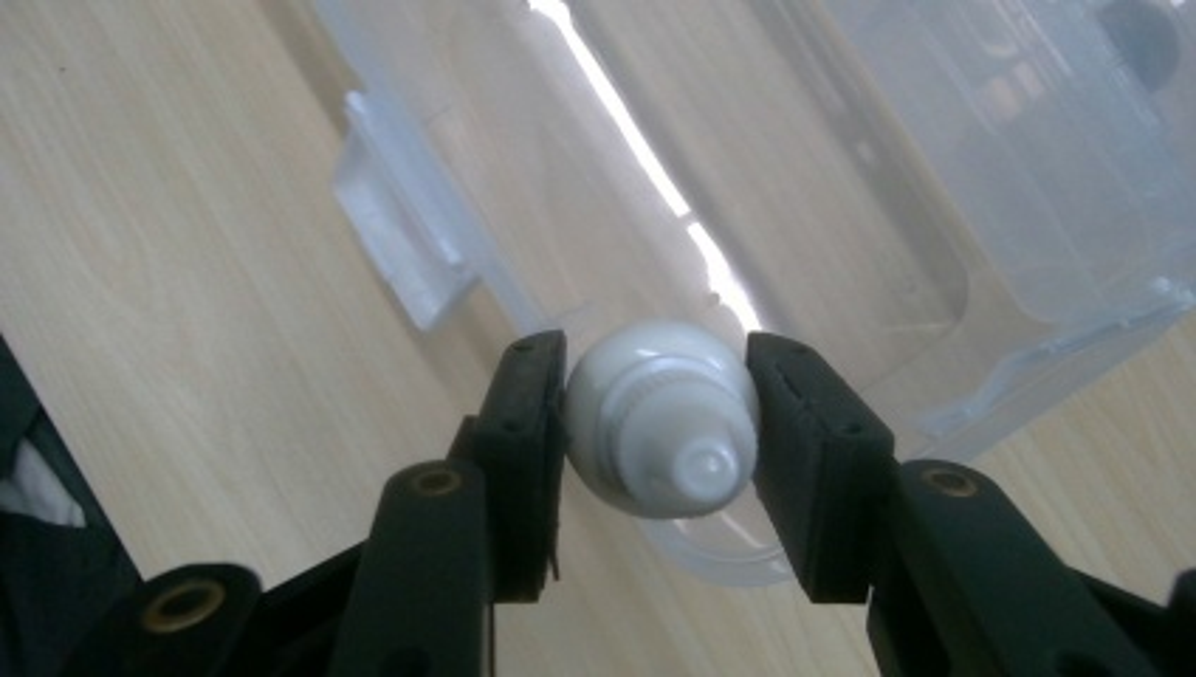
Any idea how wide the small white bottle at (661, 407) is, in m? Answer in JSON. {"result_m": 0.027}
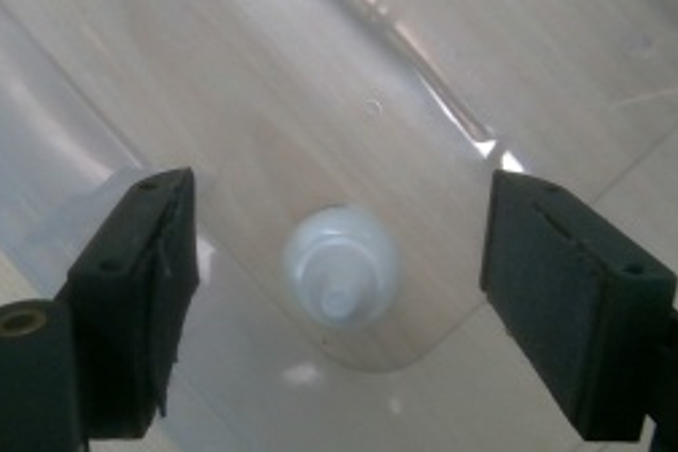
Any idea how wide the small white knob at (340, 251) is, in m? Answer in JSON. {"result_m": 0.038}
